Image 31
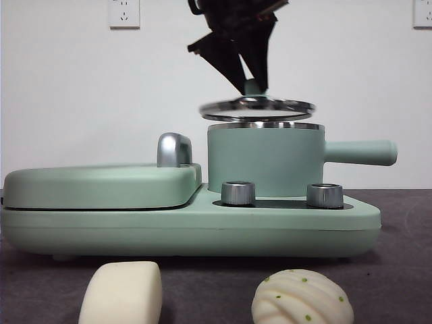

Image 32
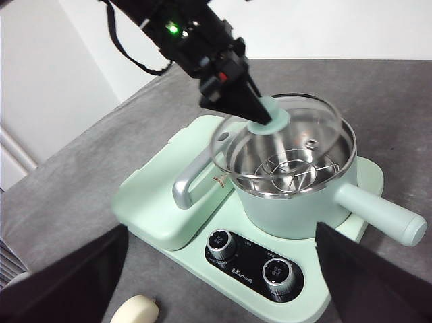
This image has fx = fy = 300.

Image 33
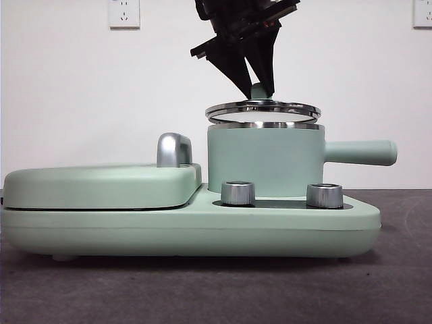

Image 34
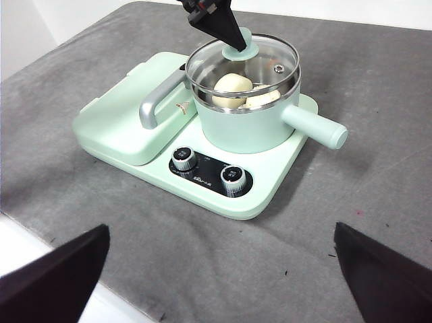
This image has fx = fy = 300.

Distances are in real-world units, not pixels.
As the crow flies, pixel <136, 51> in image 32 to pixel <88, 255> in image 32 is 1281 millimeters.
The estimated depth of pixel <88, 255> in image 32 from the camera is 94 millimeters.
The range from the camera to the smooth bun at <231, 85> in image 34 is 428 millimeters.
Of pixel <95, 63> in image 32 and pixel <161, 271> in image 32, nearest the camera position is pixel <161, 271> in image 32.
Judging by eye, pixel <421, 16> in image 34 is 675 millimeters from the camera.
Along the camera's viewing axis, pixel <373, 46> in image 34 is 678 millimeters out.
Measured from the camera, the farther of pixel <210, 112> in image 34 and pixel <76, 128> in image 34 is pixel <76, 128> in image 34.
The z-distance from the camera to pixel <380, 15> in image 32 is 649 millimeters.
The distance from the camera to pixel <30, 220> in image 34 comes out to 496 millimeters.
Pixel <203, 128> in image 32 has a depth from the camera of 562 millimeters.
